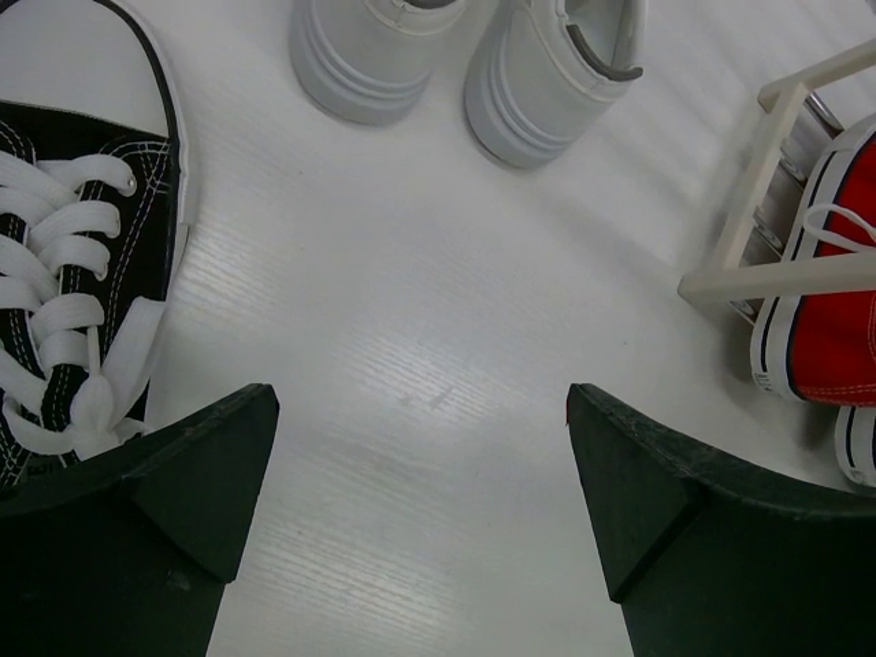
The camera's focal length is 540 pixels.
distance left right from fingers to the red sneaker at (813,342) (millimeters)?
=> 234 millimeters right.
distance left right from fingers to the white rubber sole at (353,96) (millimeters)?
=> 35 millimeters left.
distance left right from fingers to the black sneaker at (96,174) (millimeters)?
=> 112 millimeters left.
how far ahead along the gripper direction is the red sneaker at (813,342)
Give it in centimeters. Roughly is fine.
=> Approximately 12 centimeters.
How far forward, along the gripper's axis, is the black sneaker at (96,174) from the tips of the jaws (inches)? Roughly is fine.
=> Approximately 3 inches.
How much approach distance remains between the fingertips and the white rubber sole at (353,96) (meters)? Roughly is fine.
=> Approximately 0.16 meters.
